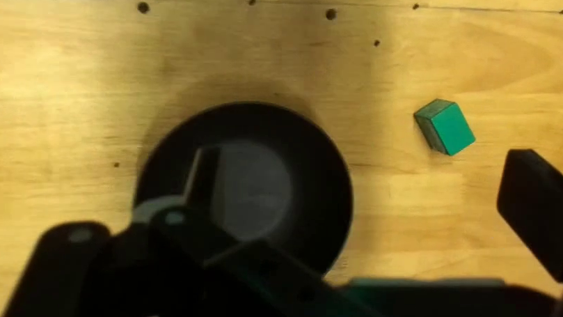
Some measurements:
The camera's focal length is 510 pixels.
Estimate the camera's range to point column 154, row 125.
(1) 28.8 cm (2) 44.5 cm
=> 2
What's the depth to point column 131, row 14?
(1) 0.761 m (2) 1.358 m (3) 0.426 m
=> 3
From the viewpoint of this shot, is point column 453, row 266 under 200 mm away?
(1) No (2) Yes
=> 1
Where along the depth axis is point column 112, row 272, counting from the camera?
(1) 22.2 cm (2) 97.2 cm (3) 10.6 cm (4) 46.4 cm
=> 3
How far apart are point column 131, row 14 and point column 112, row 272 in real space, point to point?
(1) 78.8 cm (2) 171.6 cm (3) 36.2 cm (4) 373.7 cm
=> 3
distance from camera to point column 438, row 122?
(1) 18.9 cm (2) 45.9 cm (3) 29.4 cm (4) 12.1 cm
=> 2
